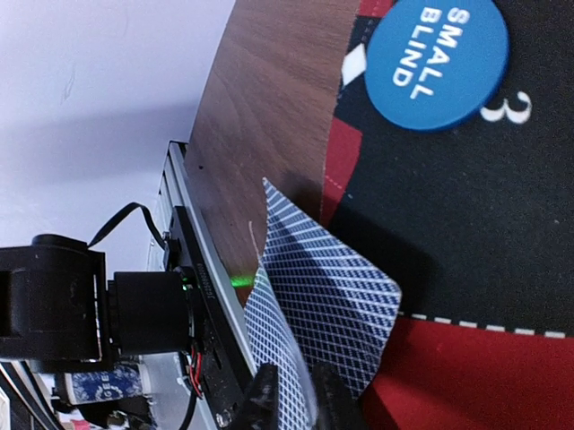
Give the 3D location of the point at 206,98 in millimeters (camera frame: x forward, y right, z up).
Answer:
(252, -75, 102)

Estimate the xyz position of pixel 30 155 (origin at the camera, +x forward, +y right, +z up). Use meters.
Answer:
(0.279, -0.324, 0.071)

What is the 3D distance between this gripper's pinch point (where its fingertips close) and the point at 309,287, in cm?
3.2

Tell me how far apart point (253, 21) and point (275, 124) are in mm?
97

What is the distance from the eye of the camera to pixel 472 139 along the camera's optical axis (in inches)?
2.61

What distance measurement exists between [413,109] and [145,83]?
31.9cm

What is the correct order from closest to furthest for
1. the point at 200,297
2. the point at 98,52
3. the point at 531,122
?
1. the point at 531,122
2. the point at 200,297
3. the point at 98,52

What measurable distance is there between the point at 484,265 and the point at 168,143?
37.2 cm

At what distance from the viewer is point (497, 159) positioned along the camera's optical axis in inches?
2.40

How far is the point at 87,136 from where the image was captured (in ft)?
0.995

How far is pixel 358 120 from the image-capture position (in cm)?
9.9

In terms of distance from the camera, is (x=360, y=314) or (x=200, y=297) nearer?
(x=360, y=314)

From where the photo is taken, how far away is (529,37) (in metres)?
0.050

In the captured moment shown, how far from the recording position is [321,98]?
0.121m

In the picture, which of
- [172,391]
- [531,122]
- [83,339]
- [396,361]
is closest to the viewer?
[531,122]

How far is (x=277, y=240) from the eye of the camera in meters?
0.129

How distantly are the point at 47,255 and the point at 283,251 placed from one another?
0.456ft

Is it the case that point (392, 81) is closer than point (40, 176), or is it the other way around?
point (392, 81)

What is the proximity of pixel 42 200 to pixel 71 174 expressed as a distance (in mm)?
66

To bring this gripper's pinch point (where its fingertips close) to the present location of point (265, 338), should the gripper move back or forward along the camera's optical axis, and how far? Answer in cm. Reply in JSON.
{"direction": "forward", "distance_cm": 3.2}

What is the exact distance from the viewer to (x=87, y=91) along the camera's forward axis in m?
0.270

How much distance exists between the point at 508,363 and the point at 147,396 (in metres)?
0.638

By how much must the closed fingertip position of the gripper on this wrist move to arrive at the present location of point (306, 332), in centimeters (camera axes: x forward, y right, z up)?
(1.4, 0.4, 1.0)

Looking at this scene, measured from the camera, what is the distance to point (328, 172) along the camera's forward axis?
0.364 feet

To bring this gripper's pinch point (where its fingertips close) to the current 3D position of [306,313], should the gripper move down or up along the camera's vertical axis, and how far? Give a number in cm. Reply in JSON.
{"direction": "up", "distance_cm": 1.8}

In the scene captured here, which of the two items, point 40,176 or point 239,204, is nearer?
point 239,204

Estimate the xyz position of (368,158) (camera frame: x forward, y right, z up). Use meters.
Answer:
(0.096, 0.025, 0.018)
